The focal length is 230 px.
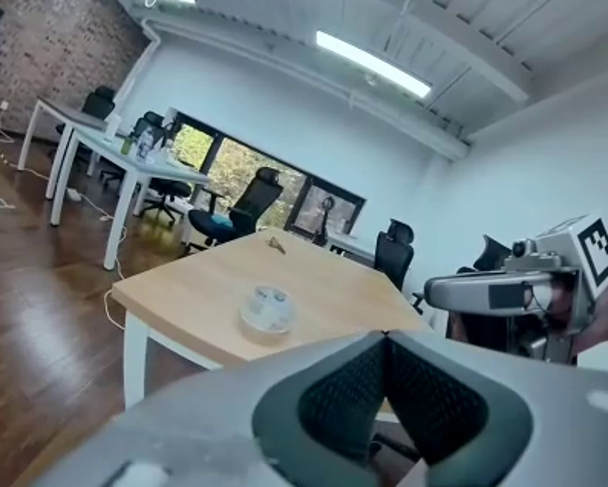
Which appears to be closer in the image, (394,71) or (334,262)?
(334,262)

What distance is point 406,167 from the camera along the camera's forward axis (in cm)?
293.4

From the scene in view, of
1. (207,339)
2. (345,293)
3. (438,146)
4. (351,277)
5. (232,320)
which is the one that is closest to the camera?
(207,339)

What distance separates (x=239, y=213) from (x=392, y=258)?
1360mm

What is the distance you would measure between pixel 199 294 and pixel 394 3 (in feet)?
6.999

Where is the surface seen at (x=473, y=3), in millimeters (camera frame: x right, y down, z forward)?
(1089, -1753, 826)

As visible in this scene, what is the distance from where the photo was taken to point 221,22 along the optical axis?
8.162ft

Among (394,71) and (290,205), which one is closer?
(394,71)

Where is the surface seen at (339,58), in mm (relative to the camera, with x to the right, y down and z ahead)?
(302, -2294, 2354)

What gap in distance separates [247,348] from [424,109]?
3.362 metres

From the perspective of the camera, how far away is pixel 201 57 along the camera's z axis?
118.39 inches

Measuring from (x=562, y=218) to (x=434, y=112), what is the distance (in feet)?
7.949

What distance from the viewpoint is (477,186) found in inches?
70.33

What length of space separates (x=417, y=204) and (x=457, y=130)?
1213 millimetres

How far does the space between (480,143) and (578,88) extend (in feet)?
4.262

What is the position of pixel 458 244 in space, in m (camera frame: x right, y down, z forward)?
(1.450, 0.043, 1.877)

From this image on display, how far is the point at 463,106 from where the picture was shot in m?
2.002

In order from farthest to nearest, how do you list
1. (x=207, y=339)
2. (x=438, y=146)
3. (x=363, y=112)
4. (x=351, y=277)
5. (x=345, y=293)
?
(x=363, y=112), (x=438, y=146), (x=351, y=277), (x=345, y=293), (x=207, y=339)

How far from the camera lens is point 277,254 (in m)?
0.931

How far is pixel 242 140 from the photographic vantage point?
320.4 centimetres

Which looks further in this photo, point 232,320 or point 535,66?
point 535,66

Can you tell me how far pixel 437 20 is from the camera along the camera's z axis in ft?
3.486

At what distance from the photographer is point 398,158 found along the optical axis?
115.21 inches
